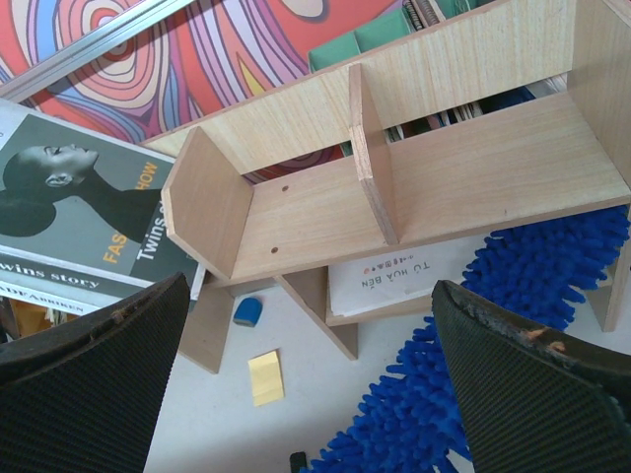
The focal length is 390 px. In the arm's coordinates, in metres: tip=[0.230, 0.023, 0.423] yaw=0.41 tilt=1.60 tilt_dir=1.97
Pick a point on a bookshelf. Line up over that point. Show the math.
Bookshelf: pixel (546, 158)
Going straight down, the gripper lands at: (433, 437)
Error right in the image ≈ 0.151 m
Error up in the image ≈ 0.199 m
Image right, in the arm's axes = (cos(yaw), sin(yaw)) = (cos(0.41), sin(0.41)) = (0.917, 0.399)
Image up, in the arm's axes = (-sin(yaw), cos(yaw)) = (-0.399, 0.917)
Move = error right × image right + error up × image up = 0.151 × (0.917, 0.399) + 0.199 × (-0.399, 0.917) = (0.059, 0.243) m
New position = tip + move = (0.230, 0.023) + (0.059, 0.243) = (0.289, 0.266) m
Distance to move = √(0.059² + 0.243²) = 0.250 m
Already lined up (within 0.02 m)? 0.250 ≥ 0.02, so no
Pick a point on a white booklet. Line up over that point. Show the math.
White booklet: pixel (371, 283)
Going straight down, the gripper lands at: (433, 437)
Error right in the image ≈ -0.050 m
Error up in the image ≈ 0.195 m
Image right, in the arm's axes = (cos(yaw), sin(yaw)) = (cos(0.41), sin(0.41)) = (0.917, 0.399)
Image up, in the arm's axes = (-sin(yaw), cos(yaw)) = (-0.399, 0.917)
Move = error right × image right + error up × image up = -0.050 × (0.917, 0.399) + 0.195 × (-0.399, 0.917) = (-0.124, 0.159) m
New position = tip + move = (0.230, 0.023) + (-0.124, 0.159) = (0.106, 0.182) m
Distance to move = √((-0.124)² + 0.159²) = 0.202 m
Already lined up (within 0.02 m)? 0.202 ≥ 0.02, so no
